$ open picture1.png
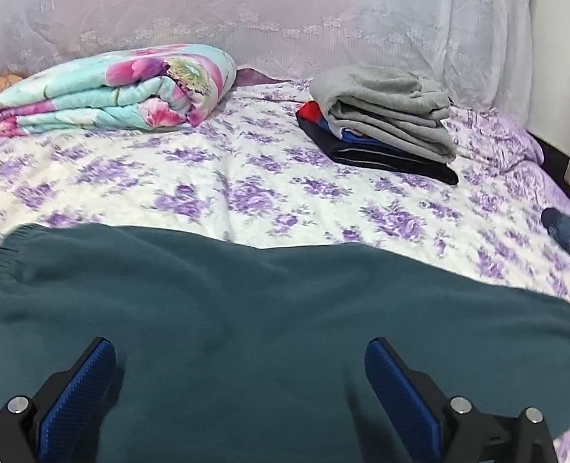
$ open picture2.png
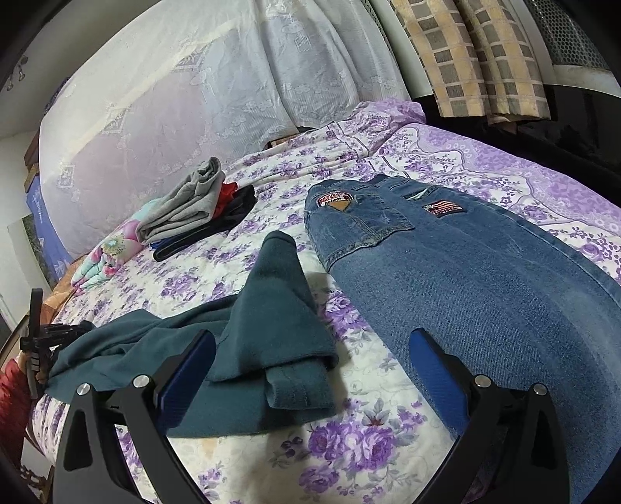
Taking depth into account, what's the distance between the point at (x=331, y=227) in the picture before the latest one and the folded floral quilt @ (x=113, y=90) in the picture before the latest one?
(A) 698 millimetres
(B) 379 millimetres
B

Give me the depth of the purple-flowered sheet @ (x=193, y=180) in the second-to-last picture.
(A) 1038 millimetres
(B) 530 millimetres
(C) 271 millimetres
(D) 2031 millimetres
C

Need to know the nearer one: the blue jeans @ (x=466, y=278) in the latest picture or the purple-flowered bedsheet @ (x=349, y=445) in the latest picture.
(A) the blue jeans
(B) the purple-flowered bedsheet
B

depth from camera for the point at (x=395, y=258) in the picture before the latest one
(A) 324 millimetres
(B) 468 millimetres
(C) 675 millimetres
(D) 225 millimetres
D

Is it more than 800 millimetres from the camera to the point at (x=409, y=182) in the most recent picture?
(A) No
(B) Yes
A

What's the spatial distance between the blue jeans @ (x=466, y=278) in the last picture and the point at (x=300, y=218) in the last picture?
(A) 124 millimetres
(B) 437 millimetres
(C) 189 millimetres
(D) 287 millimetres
D

